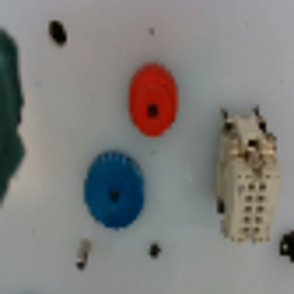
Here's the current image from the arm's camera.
Can I get the width of the blue gear?
Answer:
0.057 m.
How far off is the blue gear from whoever took this picture?
Answer:
0.259 m.
